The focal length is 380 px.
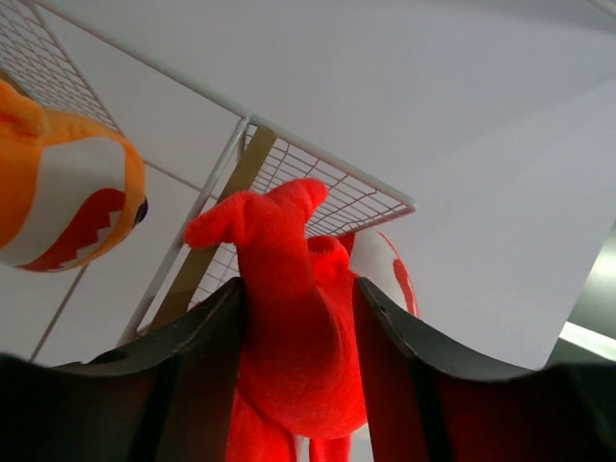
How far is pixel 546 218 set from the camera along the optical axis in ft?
1.911

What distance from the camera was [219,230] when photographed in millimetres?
122

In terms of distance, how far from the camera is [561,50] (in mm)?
575

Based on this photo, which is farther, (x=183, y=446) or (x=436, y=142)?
(x=436, y=142)

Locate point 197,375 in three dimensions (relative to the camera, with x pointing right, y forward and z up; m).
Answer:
(-0.024, 0.082, -0.031)

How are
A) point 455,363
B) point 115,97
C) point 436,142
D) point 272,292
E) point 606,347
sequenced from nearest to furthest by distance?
point 455,363
point 272,292
point 115,97
point 436,142
point 606,347

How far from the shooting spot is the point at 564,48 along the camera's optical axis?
22.66 inches

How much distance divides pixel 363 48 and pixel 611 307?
2090 millimetres

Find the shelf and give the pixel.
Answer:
(356, 197)

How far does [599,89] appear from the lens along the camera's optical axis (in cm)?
58.6

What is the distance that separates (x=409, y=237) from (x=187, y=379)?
1.679ft

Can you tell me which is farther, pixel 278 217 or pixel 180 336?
pixel 278 217

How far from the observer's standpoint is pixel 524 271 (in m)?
0.581

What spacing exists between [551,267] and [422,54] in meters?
0.383

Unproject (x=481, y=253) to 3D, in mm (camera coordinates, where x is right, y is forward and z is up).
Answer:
(264, 571, -30)

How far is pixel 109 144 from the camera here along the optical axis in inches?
9.03

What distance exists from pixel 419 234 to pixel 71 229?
1.501 feet

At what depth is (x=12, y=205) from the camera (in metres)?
0.175
